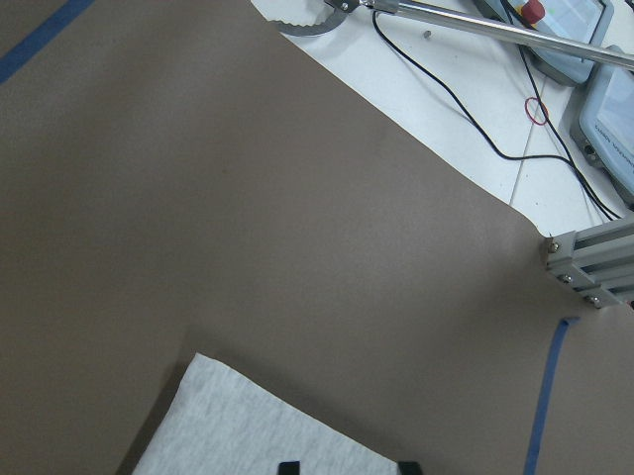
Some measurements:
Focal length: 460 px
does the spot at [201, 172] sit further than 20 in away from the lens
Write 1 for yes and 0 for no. 0
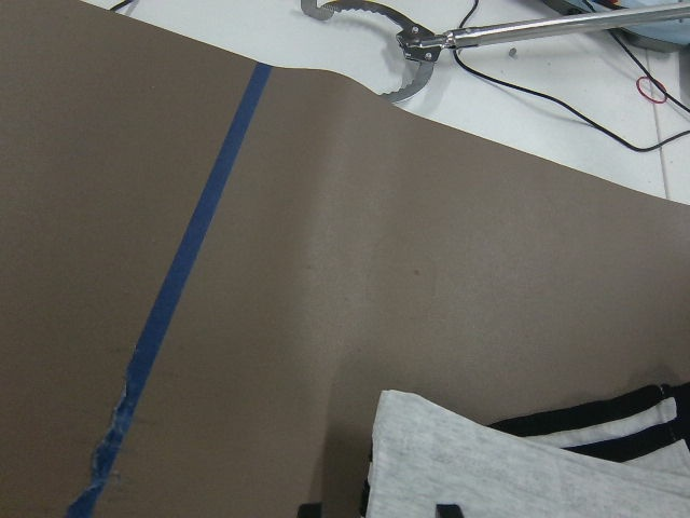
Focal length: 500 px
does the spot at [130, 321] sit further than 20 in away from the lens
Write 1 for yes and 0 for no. 0
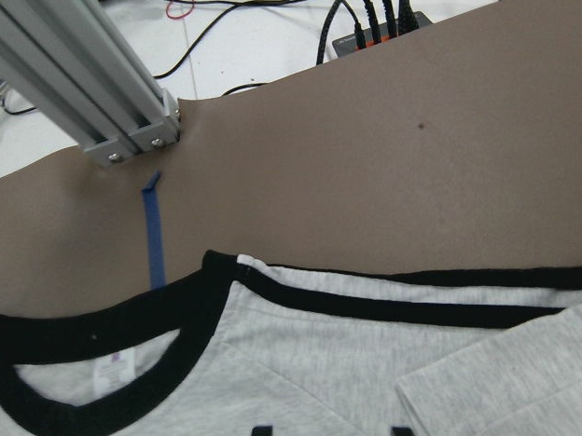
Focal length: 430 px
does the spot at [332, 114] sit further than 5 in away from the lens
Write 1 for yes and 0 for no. 1
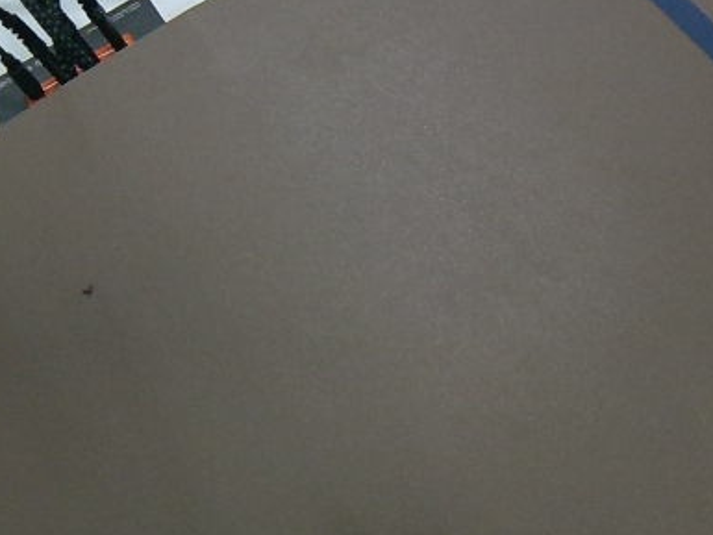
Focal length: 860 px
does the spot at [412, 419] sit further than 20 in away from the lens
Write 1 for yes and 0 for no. 0
